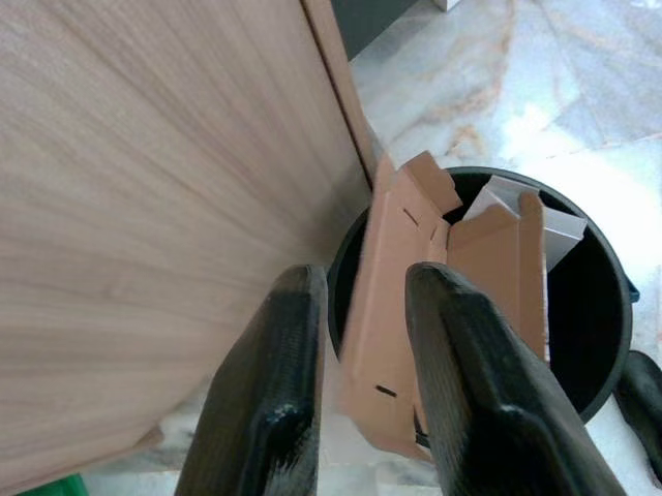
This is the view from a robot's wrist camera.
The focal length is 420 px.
the spot at <609, 216> camera distance: 66.5 centimeters
farther one between the spot at <611, 351> and the spot at <48, 298>: The spot at <611, 351>
Euclidean the spot at <611, 351>–the spot at <609, 216>: 37.3 centimeters
camera range to the spot at <425, 237>: 46.2 centimeters
the spot at <138, 460> compared to the spot at <242, 94>, nearer: The spot at <242, 94>
